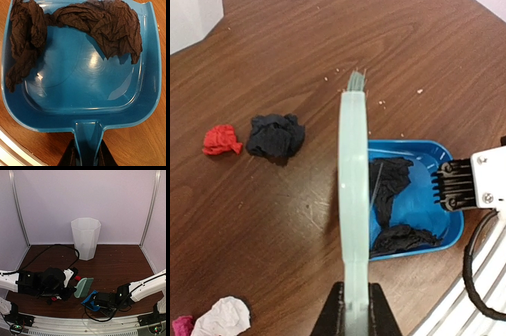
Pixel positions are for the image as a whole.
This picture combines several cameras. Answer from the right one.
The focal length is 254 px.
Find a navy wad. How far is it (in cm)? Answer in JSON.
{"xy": [275, 135], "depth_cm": 24.4}
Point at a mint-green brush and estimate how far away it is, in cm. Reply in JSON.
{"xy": [353, 184], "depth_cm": 8.1}
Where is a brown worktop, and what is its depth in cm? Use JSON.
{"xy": [332, 41], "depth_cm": 33.8}
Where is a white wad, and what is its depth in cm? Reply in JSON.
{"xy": [223, 316], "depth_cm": 18.3}
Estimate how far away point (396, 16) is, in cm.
38.4
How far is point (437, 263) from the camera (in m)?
0.242
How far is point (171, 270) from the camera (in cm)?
20.1
